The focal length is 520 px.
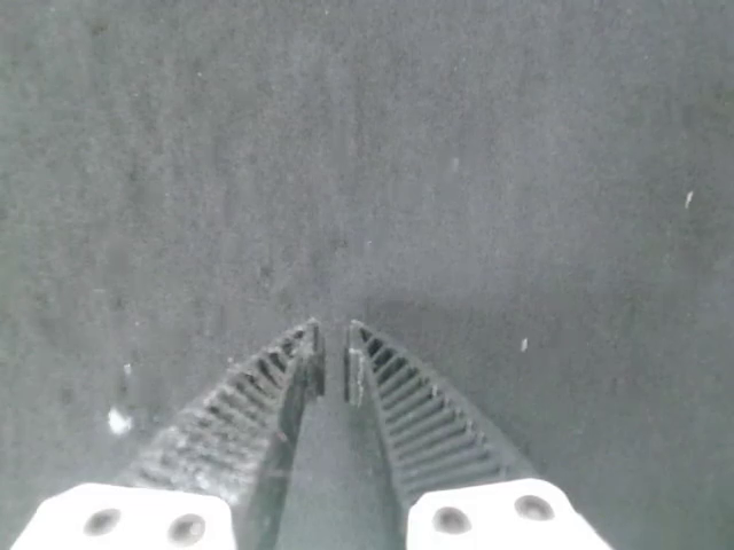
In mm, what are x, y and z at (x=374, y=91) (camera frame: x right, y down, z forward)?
(4, -46, 138)

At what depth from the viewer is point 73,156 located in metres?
0.137

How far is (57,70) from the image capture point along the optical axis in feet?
0.445

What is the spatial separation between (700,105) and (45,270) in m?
0.185

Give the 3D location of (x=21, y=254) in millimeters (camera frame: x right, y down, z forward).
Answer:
(-89, -3, 137)

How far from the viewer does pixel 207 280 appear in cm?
13.9

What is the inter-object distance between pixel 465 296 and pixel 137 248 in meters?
0.088

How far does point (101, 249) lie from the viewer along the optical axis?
0.138 metres

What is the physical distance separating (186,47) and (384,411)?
0.355 ft

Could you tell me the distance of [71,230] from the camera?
0.451ft

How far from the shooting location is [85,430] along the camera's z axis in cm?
14.0

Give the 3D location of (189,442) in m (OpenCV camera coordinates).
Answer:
(-0.029, 0.030, 0.088)

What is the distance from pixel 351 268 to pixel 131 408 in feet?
0.229

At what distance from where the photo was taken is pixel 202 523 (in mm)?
73

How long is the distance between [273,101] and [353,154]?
0.082ft

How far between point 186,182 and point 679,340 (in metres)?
0.138

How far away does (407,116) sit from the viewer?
139 millimetres

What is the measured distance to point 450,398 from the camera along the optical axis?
0.098 m
